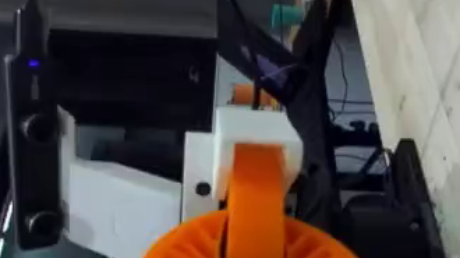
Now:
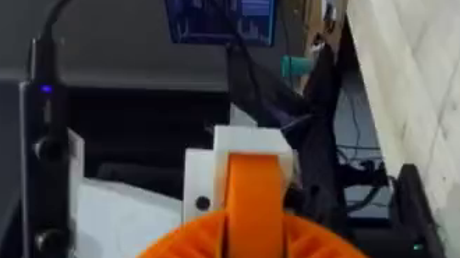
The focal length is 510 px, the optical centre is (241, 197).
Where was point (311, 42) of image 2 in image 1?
out of view
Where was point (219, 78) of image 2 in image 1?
[206, 24]
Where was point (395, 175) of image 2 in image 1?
[391, 148]
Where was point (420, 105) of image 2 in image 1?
[421, 76]
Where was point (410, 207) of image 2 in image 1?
[406, 183]
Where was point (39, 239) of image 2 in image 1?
[30, 221]
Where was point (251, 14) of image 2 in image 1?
out of view
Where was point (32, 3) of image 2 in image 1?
out of view
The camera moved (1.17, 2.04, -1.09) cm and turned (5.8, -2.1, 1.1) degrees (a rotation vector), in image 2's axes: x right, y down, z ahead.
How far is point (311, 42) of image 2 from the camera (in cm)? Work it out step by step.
Same point in image 1: out of view, so can't triangulate
Depth ≈ 162.1 cm
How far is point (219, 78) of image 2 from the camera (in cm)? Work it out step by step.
Same point in image 1: (206, 24)
Lens distortion: small
Without the rotation = (206, 24) rotated by (-5.8, 2.1, -1.1) degrees = (223, 81)
Parallax in x = 223 − 219 = 4 px, too small to triangulate
Depth ≈ 294.8 cm
